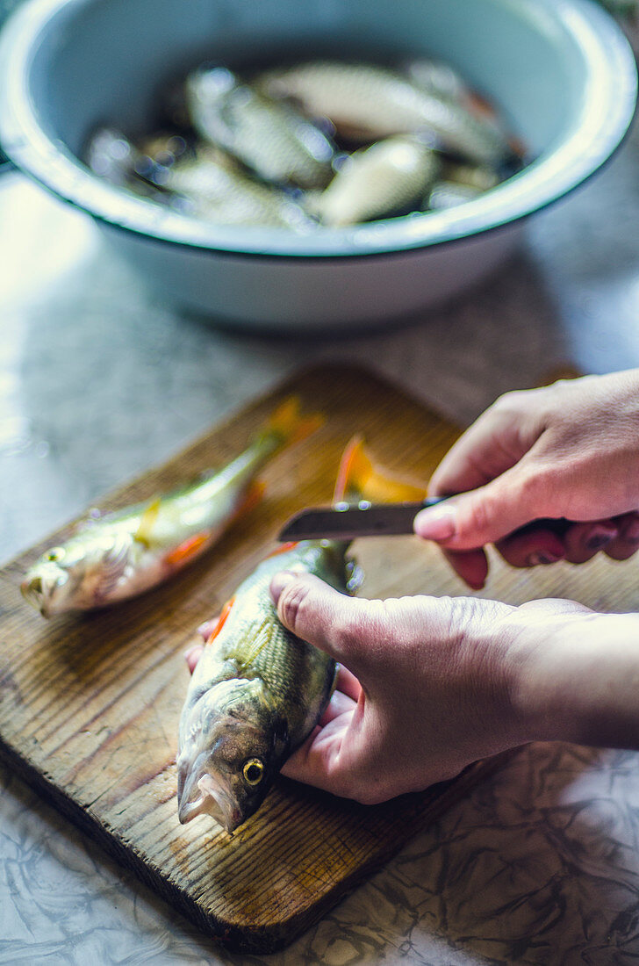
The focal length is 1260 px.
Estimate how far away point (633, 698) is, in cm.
47.3
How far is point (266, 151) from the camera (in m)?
0.86
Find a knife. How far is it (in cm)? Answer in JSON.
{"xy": [376, 520], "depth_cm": 63.4}
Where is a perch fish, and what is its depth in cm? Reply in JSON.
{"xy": [264, 674], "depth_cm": 55.7}
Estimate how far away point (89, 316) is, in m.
0.84
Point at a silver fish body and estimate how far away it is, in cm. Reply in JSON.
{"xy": [154, 531], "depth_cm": 65.4}
